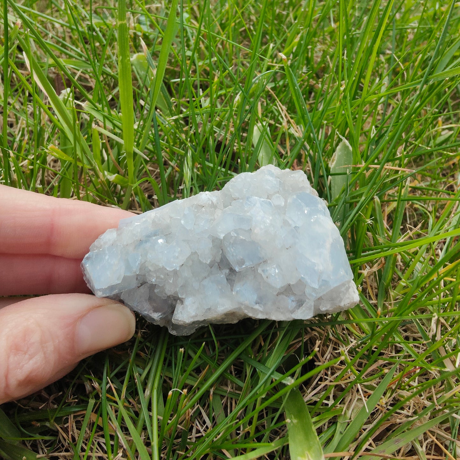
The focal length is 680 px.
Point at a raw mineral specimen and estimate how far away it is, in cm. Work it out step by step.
Location: (227, 255)
Edge pixels: (84, 271), (342, 244)
Span in the image = √((342 − 84)² + (271 − 244)²) = 259 px
Physical span ≈ 7.0 cm
Distance from the camera = focal length × physical span ÷ span in the image = 680 × 7.0 ÷ 259 = 18.4 cm
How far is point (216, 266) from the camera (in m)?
0.185
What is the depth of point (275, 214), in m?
0.181
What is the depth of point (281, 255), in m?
0.178
